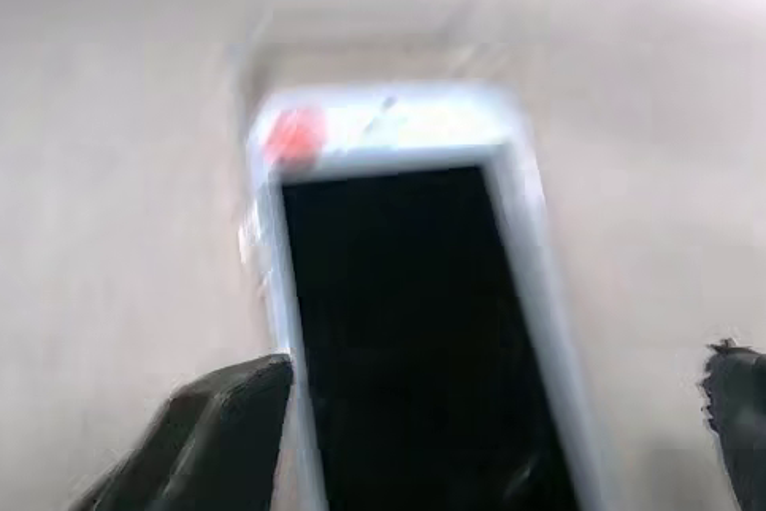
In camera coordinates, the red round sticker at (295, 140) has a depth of 13.8 cm.
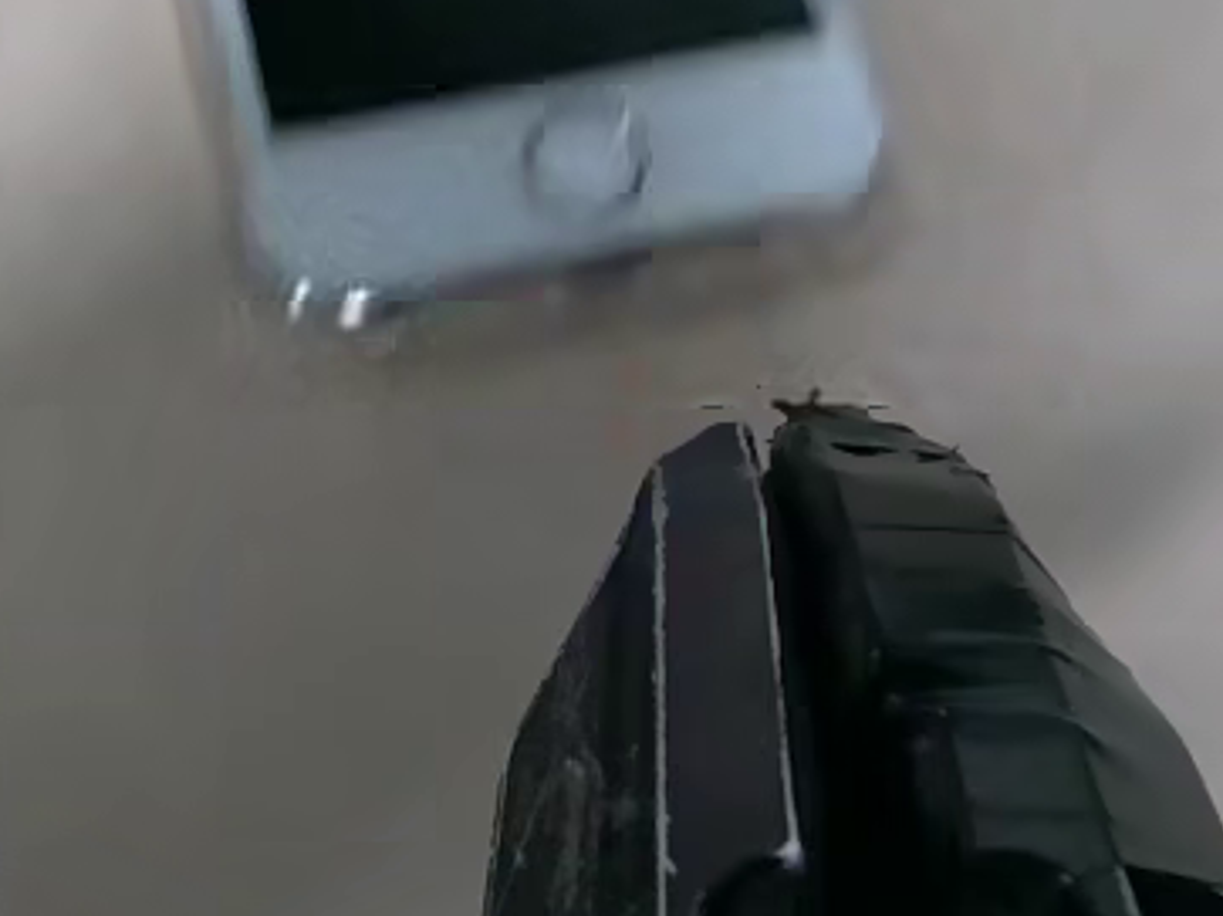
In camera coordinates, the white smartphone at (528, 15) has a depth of 12.6 cm.
